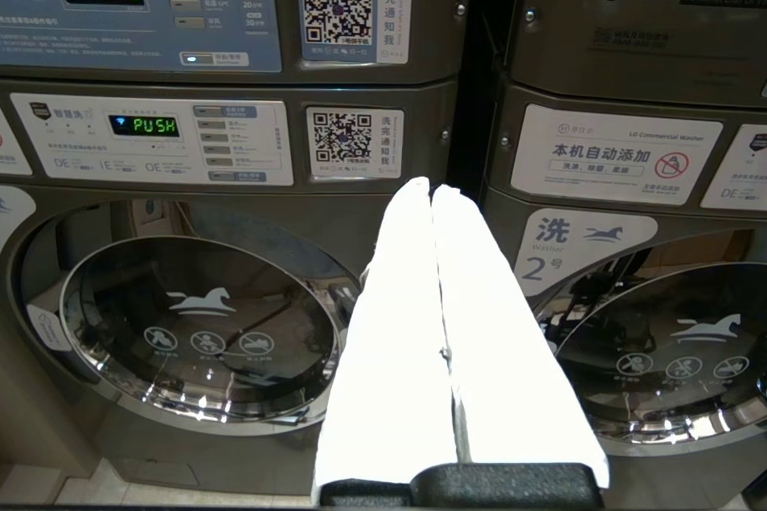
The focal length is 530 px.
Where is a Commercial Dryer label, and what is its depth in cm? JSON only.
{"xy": [604, 157], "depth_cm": 55.5}
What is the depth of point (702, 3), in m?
0.445
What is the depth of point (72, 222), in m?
0.663
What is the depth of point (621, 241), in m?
0.628
